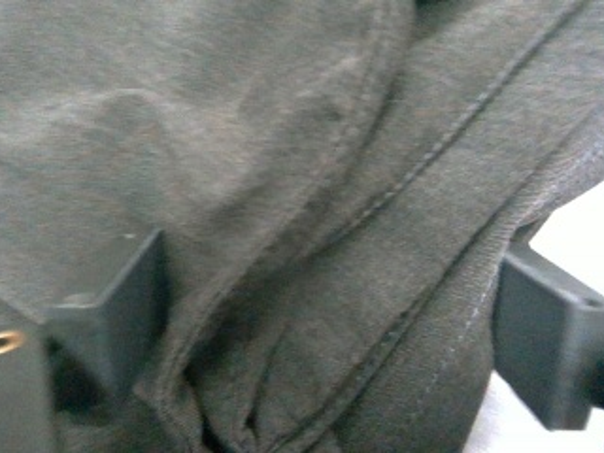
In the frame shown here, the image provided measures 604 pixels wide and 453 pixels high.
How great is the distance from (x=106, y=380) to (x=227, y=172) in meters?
0.049

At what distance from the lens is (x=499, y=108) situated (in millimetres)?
91

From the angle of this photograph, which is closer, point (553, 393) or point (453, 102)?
point (553, 393)

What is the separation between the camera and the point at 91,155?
4.01 inches

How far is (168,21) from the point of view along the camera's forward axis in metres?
0.120

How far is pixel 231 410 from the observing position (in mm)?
84

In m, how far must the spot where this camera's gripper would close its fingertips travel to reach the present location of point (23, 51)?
0.111

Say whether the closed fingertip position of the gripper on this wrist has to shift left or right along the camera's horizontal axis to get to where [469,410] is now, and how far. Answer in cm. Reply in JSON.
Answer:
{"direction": "right", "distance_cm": 3.3}

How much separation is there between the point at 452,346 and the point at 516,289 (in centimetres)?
1.6

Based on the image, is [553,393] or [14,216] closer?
[553,393]

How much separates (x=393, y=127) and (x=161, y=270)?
61 mm

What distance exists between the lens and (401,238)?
0.088 metres

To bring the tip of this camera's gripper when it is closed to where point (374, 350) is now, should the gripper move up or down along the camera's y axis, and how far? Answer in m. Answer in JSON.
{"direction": "down", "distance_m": 0.018}

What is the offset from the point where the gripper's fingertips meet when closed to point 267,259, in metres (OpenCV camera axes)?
(-0.008, 0.001, -0.025)

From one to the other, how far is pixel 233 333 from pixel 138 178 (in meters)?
0.044

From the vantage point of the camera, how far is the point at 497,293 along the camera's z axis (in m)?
0.084

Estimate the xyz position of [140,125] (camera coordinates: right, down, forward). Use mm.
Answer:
(-42, -26, 104)

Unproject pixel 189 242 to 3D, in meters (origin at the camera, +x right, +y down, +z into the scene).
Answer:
(-0.025, 0.004, 0.091)

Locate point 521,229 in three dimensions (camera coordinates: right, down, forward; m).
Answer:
(0.046, 0.001, 0.089)

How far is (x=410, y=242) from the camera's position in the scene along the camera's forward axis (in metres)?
0.087

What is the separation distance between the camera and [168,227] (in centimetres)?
9.2

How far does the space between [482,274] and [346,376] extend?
0.034 m

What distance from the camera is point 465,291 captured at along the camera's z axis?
84 mm

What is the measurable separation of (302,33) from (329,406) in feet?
0.290
